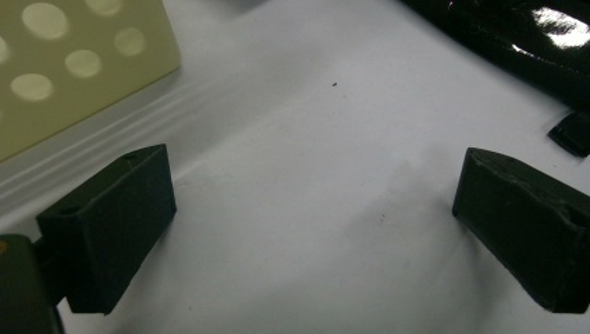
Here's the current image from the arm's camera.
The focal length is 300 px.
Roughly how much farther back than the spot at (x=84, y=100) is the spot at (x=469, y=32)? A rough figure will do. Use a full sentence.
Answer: The depth offset of the spot at (x=469, y=32) relative to the spot at (x=84, y=100) is 3 cm.
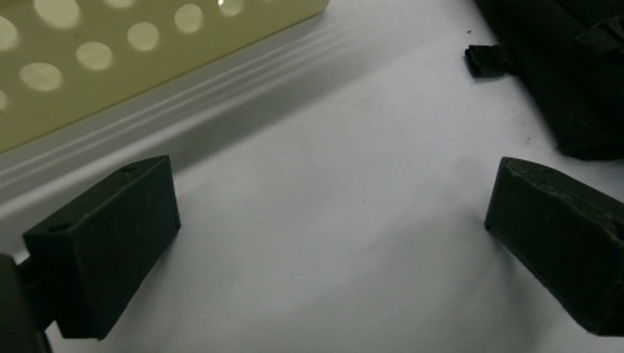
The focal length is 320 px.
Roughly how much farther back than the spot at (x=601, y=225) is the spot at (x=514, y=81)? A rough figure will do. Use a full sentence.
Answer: The depth offset of the spot at (x=514, y=81) relative to the spot at (x=601, y=225) is 7 cm.
